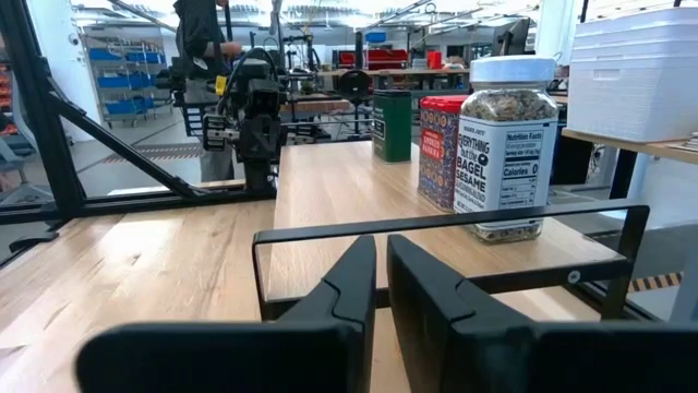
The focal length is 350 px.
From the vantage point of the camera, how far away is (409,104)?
1.321 feet

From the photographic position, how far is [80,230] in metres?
0.62

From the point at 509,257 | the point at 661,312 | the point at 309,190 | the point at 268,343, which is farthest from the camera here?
the point at 661,312

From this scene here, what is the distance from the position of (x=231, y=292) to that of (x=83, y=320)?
0.16m

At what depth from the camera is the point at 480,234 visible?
21.4 cm

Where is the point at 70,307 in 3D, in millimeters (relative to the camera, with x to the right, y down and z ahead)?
(-327, 135, 413)

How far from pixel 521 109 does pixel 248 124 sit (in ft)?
1.51

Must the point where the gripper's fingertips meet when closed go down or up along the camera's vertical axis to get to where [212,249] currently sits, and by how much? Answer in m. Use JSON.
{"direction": "down", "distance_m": 0.068}

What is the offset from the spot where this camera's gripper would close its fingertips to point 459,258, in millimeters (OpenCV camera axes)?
(51, 17, 83)

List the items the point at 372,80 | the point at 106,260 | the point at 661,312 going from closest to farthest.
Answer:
the point at 106,260, the point at 661,312, the point at 372,80

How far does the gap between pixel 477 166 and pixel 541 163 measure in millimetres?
36

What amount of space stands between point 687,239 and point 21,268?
284.6cm

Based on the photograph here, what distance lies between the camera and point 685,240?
199.2cm

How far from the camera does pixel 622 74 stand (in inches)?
36.58

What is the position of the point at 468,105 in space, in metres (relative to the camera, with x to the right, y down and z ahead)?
(0.076, -0.055, 0.221)

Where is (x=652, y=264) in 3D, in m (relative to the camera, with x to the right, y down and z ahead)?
(1.564, 0.366, 1.791)

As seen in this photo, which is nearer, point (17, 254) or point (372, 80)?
point (17, 254)

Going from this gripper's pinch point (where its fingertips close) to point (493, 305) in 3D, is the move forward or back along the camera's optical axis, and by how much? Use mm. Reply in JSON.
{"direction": "back", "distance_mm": 45}

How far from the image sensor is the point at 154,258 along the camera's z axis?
0.52m

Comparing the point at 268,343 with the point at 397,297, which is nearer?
the point at 268,343

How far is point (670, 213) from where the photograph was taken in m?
2.32

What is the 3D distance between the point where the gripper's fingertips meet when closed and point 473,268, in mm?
93

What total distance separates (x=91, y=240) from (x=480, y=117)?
0.64 meters

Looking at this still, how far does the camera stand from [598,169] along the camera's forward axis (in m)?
2.85

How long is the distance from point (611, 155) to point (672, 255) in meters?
1.16

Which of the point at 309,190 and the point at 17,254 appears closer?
the point at 309,190

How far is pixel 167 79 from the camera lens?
6.121 ft
